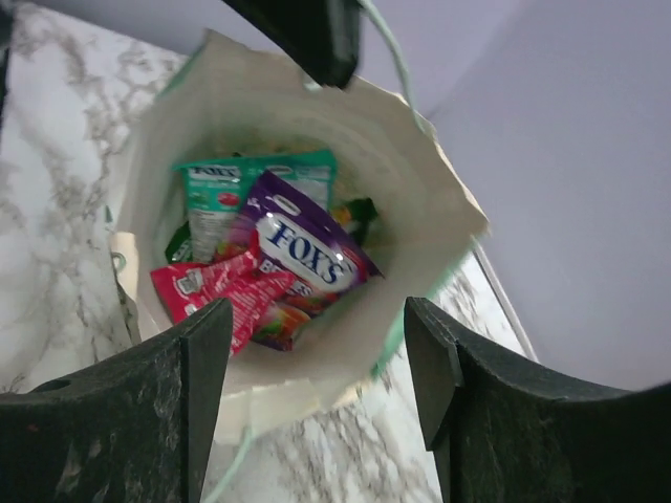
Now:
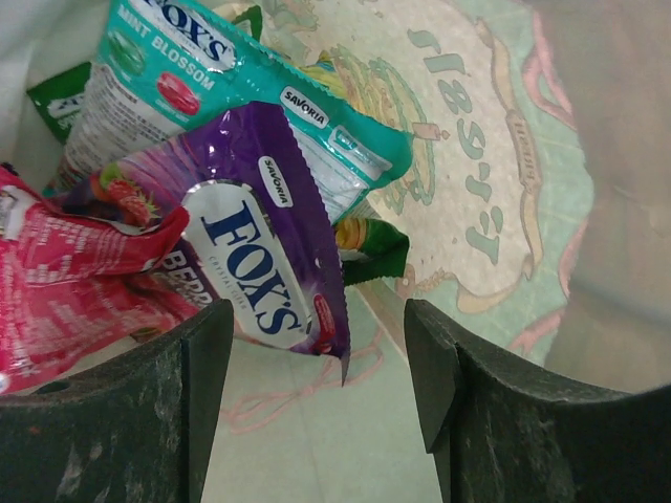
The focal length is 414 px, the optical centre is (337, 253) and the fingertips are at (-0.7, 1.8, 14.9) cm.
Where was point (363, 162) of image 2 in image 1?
[317, 174]
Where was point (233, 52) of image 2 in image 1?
[238, 169]
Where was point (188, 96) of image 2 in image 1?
[232, 197]
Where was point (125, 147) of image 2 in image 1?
[219, 238]
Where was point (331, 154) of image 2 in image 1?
[302, 180]
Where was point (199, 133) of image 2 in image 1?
[244, 206]
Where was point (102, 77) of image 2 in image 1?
[194, 215]
